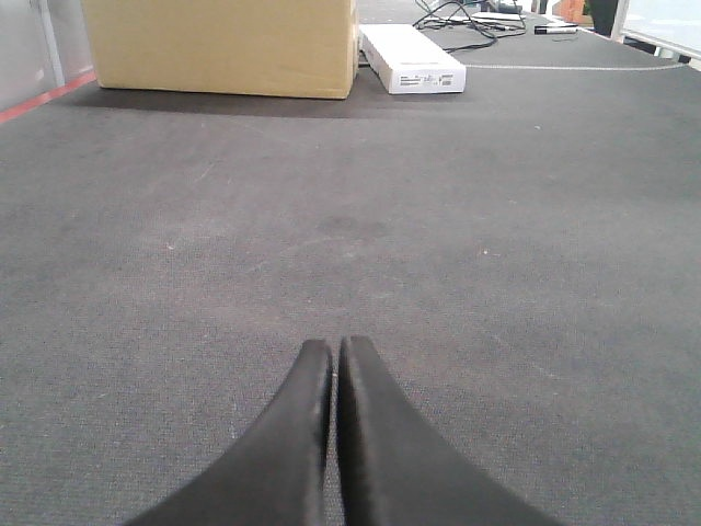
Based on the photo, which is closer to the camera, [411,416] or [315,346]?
[411,416]

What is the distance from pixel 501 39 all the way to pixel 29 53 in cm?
120.6

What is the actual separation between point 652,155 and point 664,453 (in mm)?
538

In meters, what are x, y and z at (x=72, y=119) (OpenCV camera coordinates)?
(-0.406, -0.183, 0.837)

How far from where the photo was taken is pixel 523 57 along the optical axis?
1340 mm

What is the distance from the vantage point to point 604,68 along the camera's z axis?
122.4 cm

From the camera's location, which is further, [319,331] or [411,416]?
[319,331]

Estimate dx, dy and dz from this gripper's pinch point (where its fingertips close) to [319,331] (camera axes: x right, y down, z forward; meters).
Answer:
(-0.013, 0.035, 0.262)

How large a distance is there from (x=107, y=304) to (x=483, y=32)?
156.1cm

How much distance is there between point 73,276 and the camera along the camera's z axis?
1.454 feet

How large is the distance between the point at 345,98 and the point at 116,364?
0.715 metres

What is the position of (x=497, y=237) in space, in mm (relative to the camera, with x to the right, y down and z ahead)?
(151, -2, 512)

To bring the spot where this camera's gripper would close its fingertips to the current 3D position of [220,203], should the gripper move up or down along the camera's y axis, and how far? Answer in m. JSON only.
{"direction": "up", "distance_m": 0.068}

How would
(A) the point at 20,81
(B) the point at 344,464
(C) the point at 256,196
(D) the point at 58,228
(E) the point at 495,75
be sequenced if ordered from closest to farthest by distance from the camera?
1. (B) the point at 344,464
2. (D) the point at 58,228
3. (C) the point at 256,196
4. (A) the point at 20,81
5. (E) the point at 495,75

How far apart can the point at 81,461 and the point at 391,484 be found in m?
0.276

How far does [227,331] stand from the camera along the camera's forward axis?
383 mm

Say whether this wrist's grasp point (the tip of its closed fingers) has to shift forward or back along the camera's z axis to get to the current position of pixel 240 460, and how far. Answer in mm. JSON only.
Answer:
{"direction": "back", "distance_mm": 48}

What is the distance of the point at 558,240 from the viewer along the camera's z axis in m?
0.506

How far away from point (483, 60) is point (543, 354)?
1076 millimetres

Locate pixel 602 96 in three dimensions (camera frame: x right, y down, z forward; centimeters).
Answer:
(48.5, -26.0, 99.8)

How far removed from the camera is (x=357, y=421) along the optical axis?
89 mm

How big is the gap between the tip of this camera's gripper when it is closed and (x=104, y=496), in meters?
0.211

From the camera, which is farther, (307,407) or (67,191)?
(67,191)

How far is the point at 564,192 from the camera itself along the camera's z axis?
0.610m

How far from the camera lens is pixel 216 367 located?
0.350 m

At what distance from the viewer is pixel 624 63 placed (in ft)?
4.184

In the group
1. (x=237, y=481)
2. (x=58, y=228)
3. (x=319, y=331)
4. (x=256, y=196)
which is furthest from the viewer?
(x=256, y=196)
